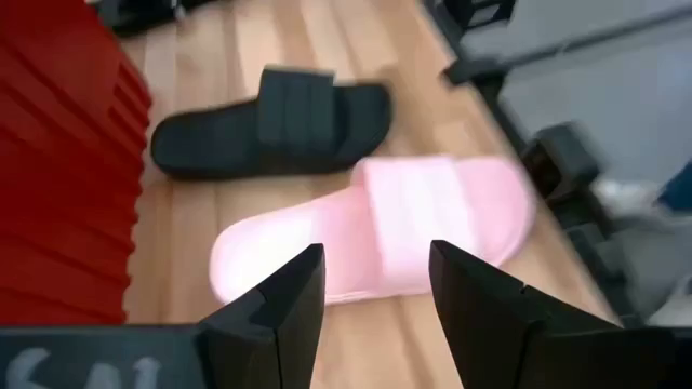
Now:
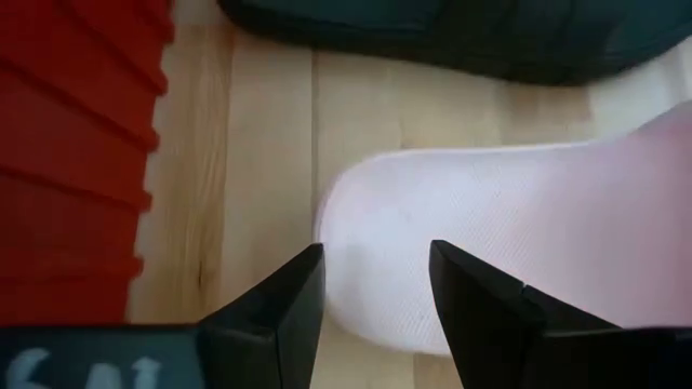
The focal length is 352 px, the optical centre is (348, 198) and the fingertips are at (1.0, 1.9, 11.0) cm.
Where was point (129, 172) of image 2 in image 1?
[118, 264]
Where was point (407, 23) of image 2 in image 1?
[239, 158]
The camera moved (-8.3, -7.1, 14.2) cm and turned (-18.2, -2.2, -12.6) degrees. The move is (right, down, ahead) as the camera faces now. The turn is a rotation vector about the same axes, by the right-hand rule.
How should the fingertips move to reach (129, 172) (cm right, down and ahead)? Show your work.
Match in image 1: (118, 264)
Lens distortion: small
With the camera's turn undone = (118, 264) rotated by (18.2, 2.2, 12.6) degrees = (137, 102)
Disparity in y = 102 - 172 = -70 px
Pixels from centre = 102 - 198 = -96 px
Depth = (focal length × move down - pixels from centre × move ahead) / disparity = (352 × (-7.1) - (-96) × 14.2) / (-70) = (-2499.2 - (-1363.2)) / (-70) = -1136 / (-70) = 16.2 cm
Right of the camera ≈ -10.2 cm
Down from the camera ≈ -1.2 cm
From the fingertips = (right, down, depth) - fingertips = (-10.2, -1.2, 16.2) - (1.0, 1.9, 11.0) = (-11.2, -3.1, 5.2) cm
Would the fingertips close on that exact spot? no
